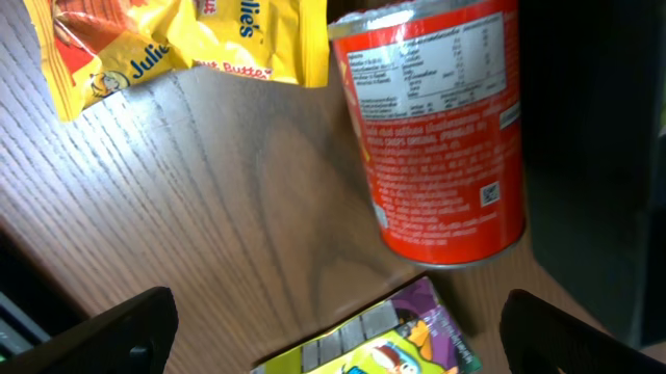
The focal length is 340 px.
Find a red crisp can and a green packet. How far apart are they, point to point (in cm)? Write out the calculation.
Red crisp can: at (427, 51), depth ≈ 10.6 cm
Green packet: at (399, 339), depth ≈ 20.5 cm
Offset in the image plane ≈ 13.6 cm
Depth offset = 20.5 − 10.6 = 9.9 cm
Total distance = √(offset in the image plane² + depth offset²) = √(13.6² + 9.9²) = 16.8 cm
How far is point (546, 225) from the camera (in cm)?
19.4
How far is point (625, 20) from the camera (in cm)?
10.4
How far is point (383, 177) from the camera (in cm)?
13.6
